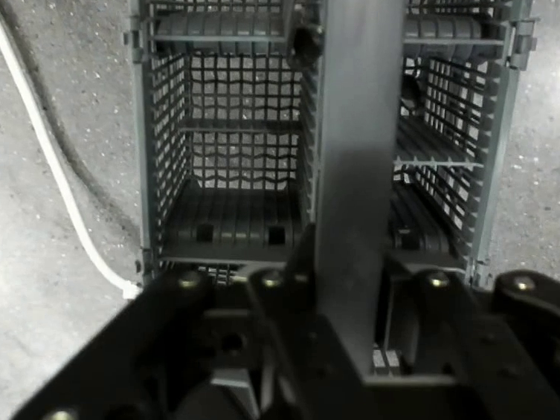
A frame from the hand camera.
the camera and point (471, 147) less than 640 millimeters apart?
yes
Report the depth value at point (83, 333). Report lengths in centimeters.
Its depth is about 56.6 centimeters.
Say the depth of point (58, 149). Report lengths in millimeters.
Estimated at 487 millimeters.
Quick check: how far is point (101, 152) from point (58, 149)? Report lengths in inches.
Best guess: 1.7 inches.
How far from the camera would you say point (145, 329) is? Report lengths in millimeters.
About 105 millimeters from the camera.
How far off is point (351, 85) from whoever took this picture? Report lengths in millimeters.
Depth: 119 millimeters.
